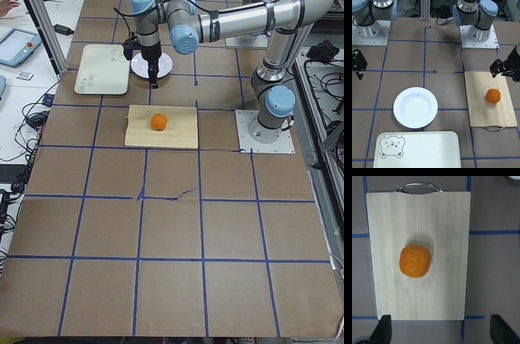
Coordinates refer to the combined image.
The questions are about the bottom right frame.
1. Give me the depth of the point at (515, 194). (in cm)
The camera is 38.2 centimetres from the point at (515, 194).
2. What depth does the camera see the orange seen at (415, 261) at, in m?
The depth is 0.342 metres.
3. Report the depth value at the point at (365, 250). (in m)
Maybe 0.404 metres.
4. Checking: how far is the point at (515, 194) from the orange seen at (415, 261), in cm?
approx 27.6 centimetres
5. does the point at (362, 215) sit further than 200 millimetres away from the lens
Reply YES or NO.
YES
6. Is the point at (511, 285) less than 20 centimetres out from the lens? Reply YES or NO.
NO
